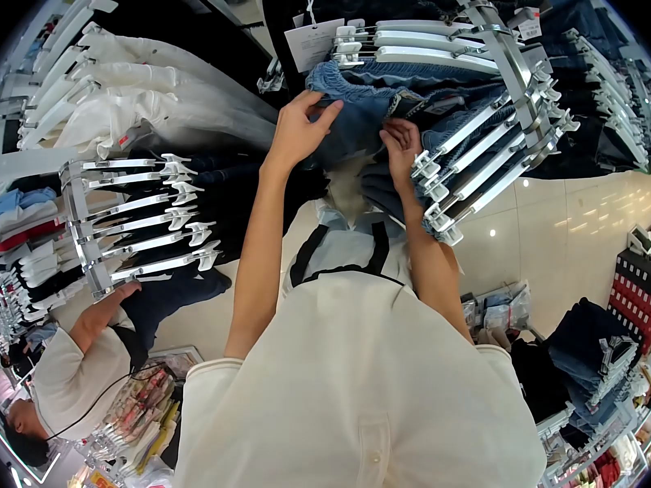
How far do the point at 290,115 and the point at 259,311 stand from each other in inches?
11.08

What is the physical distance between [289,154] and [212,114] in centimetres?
17.4

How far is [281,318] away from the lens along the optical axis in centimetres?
32.9

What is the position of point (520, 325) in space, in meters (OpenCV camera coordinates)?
(1.480, 0.588, 1.384)

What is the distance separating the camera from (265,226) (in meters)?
0.348

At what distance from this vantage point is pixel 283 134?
1.050ft

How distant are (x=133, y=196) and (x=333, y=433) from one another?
505 mm

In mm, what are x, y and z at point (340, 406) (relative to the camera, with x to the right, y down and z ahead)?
(13, 145, 190)

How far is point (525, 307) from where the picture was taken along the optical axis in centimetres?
128.6

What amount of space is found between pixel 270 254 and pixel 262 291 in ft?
0.181

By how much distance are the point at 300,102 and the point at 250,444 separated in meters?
0.410

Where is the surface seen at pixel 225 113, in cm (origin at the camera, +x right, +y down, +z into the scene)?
(-19.4, -25.8, 40.9)

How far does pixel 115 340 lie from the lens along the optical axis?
0.594 meters

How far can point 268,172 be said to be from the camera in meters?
0.337

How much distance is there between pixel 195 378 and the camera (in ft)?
0.841

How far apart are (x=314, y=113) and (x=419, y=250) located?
0.291 meters

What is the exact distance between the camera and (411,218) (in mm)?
426

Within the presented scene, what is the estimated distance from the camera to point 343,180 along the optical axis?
4.343 feet
